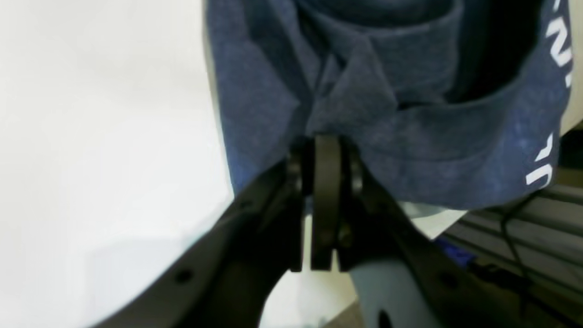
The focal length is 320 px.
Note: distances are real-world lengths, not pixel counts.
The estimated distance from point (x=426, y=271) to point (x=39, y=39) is 7 inches.
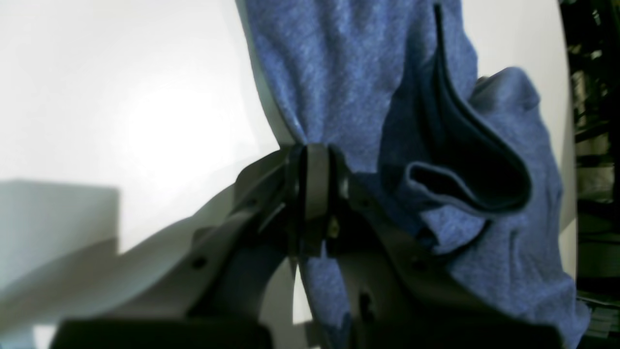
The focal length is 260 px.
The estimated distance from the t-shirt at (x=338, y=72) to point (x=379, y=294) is 4 inches.
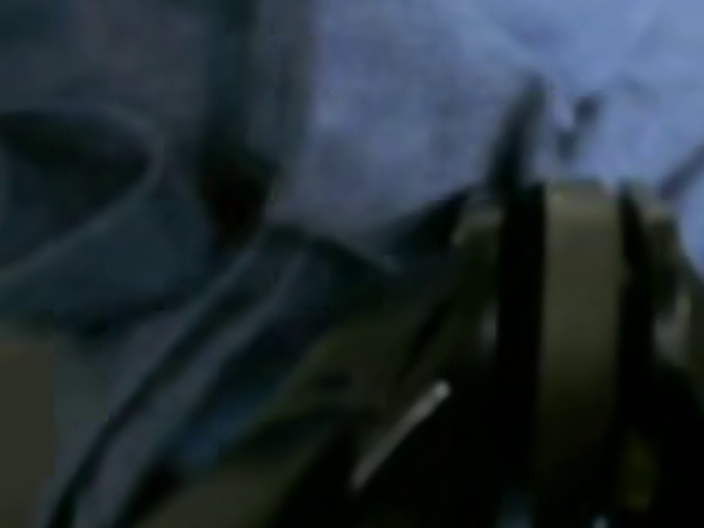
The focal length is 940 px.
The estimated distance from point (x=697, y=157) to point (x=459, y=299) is 12 inches.
